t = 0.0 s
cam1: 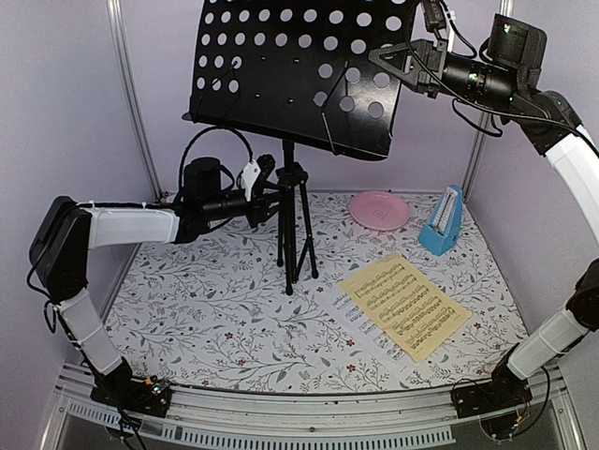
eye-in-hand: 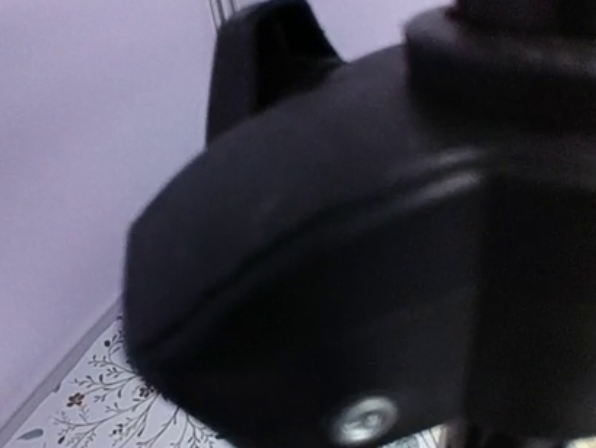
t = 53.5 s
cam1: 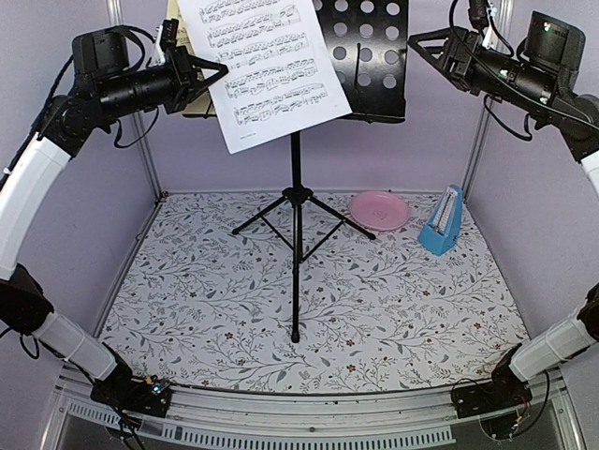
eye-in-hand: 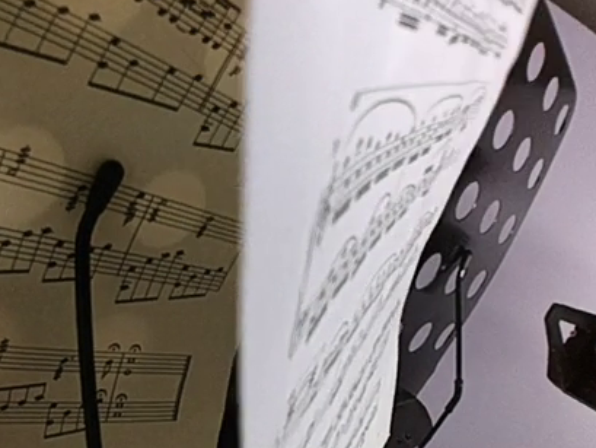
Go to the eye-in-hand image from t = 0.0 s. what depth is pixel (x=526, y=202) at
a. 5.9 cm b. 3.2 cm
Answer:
b
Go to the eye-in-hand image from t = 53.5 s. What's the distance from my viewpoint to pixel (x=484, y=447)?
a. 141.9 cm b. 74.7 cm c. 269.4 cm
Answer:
b
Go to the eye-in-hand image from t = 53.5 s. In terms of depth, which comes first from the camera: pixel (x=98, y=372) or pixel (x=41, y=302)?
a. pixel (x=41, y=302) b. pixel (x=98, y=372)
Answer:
a
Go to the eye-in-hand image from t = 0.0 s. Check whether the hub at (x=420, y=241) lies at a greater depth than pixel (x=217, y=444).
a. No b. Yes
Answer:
a
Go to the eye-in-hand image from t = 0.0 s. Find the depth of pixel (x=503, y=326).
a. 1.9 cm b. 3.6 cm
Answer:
b
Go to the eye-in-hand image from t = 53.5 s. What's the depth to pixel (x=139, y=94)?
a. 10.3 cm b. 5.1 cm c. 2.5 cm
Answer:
a
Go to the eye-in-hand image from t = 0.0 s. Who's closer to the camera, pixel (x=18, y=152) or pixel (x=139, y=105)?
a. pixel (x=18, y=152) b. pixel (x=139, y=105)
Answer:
a
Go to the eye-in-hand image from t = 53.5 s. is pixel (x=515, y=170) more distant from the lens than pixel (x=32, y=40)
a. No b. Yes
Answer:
b
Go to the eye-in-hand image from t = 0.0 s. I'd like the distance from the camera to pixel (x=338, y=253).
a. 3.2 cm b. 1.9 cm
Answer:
a
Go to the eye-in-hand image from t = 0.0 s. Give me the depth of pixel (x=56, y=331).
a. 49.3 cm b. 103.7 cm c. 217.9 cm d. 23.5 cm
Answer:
a
